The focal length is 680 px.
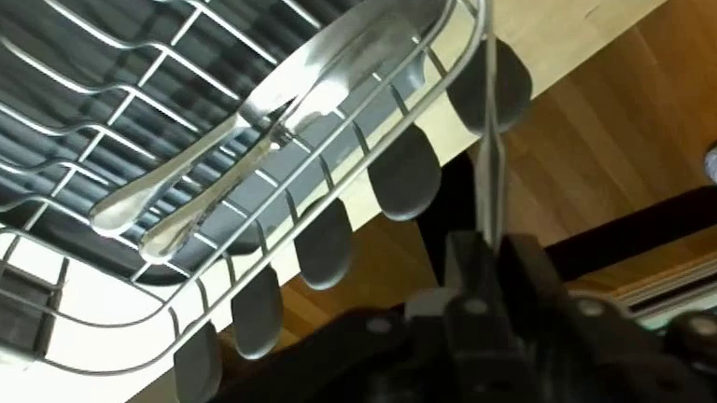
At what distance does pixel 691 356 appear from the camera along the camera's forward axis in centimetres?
11.5

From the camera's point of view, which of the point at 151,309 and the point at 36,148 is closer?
the point at 36,148

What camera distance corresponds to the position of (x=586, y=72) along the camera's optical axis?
1492 millimetres

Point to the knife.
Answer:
(491, 150)

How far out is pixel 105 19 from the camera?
36.0 cm

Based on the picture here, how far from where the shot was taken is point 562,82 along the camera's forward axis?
4.910 feet

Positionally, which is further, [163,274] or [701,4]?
[701,4]

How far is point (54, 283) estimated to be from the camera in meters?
0.441

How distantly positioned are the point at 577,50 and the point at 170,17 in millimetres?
262

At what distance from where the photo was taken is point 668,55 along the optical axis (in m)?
1.503

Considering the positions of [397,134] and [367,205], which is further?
[367,205]

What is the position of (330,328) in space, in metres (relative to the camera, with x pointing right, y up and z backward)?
(-0.005, -0.022, -0.120)

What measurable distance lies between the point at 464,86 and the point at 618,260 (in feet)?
1.317

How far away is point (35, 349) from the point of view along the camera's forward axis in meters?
0.389

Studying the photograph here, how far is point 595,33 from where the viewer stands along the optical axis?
45.1cm

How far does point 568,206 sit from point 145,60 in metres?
1.489

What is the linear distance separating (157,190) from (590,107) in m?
1.327

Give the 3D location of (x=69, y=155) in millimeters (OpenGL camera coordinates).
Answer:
(-167, 27, -398)
